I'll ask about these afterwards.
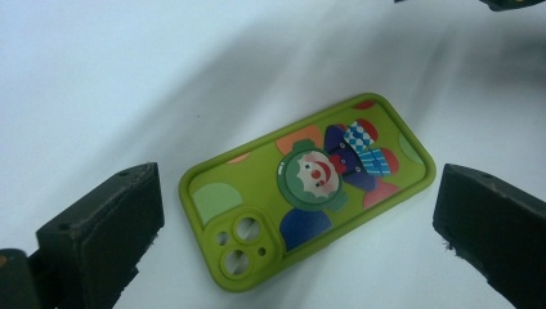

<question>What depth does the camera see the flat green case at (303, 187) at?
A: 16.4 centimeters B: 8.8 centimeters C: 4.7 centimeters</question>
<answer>A: 16.4 centimeters</answer>
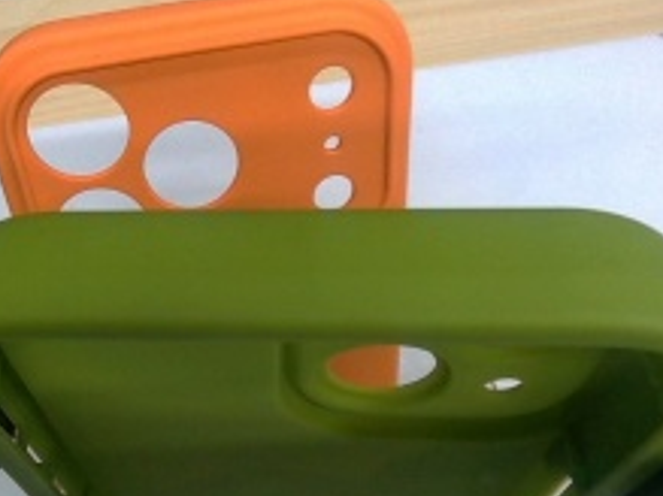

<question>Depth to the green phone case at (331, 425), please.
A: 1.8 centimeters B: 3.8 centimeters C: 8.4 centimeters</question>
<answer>C: 8.4 centimeters</answer>
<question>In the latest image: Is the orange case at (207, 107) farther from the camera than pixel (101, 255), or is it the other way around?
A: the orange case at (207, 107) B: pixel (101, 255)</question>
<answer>A: the orange case at (207, 107)</answer>
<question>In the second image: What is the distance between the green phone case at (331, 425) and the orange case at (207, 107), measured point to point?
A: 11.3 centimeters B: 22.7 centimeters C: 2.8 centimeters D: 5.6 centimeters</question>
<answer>D: 5.6 centimeters</answer>
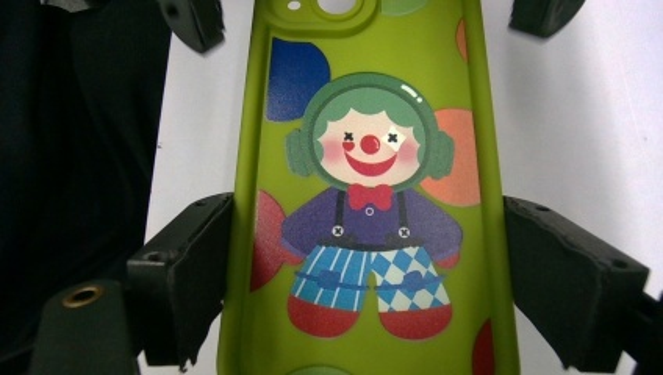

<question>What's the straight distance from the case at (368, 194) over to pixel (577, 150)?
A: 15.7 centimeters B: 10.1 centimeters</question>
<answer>A: 15.7 centimeters</answer>
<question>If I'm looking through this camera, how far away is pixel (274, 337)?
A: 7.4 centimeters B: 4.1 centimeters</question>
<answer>A: 7.4 centimeters</answer>
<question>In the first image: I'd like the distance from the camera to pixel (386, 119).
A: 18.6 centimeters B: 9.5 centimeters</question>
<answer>A: 18.6 centimeters</answer>
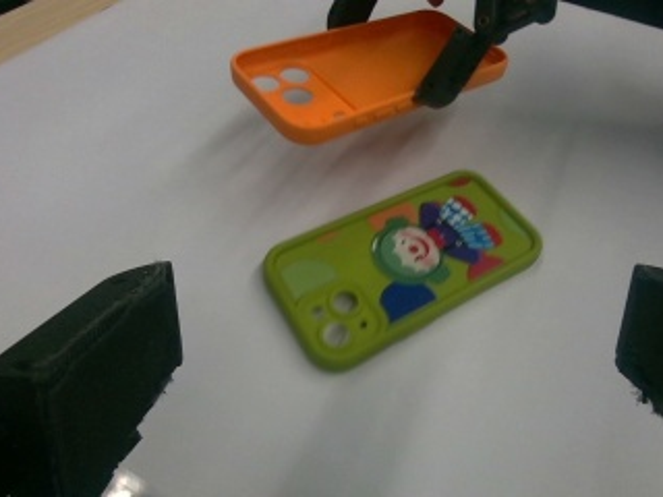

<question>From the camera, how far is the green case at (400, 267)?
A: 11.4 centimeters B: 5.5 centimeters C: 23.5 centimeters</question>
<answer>C: 23.5 centimeters</answer>
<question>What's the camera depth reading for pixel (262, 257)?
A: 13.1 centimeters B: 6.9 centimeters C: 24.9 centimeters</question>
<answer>C: 24.9 centimeters</answer>
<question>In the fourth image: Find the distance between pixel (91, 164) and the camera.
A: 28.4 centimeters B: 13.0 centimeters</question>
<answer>A: 28.4 centimeters</answer>
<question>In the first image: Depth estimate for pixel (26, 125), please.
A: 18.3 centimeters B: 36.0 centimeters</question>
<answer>A: 18.3 centimeters</answer>
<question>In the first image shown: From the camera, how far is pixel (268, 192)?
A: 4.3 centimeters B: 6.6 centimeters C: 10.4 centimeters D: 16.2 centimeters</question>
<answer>D: 16.2 centimeters</answer>
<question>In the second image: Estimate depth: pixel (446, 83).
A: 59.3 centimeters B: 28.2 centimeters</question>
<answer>B: 28.2 centimeters</answer>
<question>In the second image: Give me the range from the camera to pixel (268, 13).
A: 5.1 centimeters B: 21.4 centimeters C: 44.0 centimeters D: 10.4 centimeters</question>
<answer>D: 10.4 centimeters</answer>
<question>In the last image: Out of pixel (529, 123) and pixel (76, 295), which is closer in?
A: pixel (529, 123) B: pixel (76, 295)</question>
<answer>B: pixel (76, 295)</answer>
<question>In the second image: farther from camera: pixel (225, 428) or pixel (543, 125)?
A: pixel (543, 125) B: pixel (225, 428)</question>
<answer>A: pixel (543, 125)</answer>
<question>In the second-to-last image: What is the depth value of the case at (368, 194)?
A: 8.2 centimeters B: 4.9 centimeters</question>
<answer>A: 8.2 centimeters</answer>
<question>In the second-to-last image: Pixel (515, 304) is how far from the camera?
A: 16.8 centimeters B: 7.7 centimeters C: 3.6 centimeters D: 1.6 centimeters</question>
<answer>B: 7.7 centimeters</answer>
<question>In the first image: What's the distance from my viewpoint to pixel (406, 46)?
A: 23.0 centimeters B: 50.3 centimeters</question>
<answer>A: 23.0 centimeters</answer>
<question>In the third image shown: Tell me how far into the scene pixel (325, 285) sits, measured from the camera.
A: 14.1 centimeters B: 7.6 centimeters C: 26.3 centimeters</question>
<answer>B: 7.6 centimeters</answer>
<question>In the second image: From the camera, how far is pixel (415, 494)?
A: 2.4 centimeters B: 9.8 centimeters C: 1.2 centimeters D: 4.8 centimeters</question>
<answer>B: 9.8 centimeters</answer>
